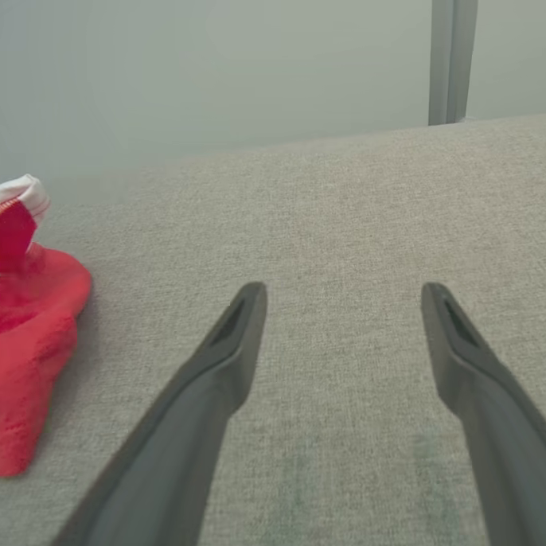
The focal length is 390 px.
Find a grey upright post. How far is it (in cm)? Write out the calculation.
Location: (452, 59)
Endpoints: (430, 61), (471, 63)
Size in pixels = √((471 − 430)² + (63 − 61)²) = 41 px
True size ≈ 5.9 cm
Depth = focal length × true size ÷ size in pixels = 390 × 5.9 ÷ 41 = 56.1 cm
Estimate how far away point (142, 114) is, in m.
0.57
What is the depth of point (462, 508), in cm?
12.3
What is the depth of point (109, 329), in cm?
19.5
